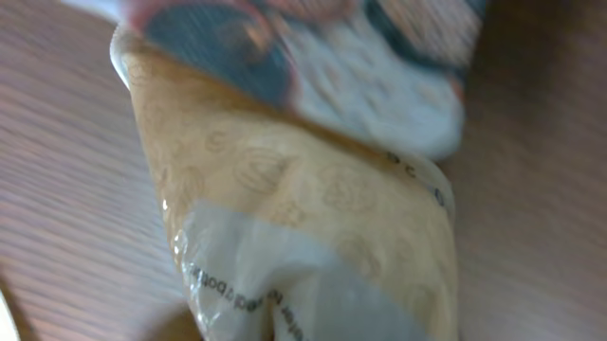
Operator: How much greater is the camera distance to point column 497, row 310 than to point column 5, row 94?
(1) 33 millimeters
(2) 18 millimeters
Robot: 1
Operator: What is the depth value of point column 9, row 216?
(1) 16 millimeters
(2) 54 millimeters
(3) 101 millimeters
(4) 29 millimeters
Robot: 3
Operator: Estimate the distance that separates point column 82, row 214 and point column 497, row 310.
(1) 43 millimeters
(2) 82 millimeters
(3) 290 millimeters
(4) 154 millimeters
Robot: 4
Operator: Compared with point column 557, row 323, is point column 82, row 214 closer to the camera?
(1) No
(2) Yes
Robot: 2
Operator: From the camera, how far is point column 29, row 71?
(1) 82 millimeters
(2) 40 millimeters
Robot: 1
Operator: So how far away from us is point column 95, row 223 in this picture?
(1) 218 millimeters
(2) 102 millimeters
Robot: 2
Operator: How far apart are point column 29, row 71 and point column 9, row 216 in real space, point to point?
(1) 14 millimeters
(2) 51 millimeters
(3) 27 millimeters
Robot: 2
